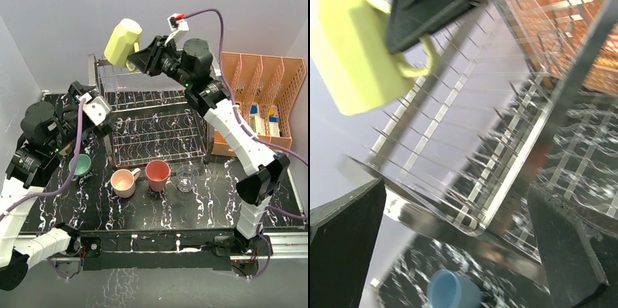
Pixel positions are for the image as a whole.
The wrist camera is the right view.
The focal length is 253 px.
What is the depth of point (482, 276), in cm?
57.2
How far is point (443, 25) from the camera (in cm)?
20.1
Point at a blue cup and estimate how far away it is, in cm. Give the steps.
Position in the image: (450, 290)
Endpoints: (426, 288), (478, 288)
Size in pixels = 478 − 426 = 52 px
True size ≈ 11.5 cm
Depth = focal length × true size ÷ size in pixels = 253 × 11.5 ÷ 52 = 56.0 cm
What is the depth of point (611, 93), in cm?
58.4
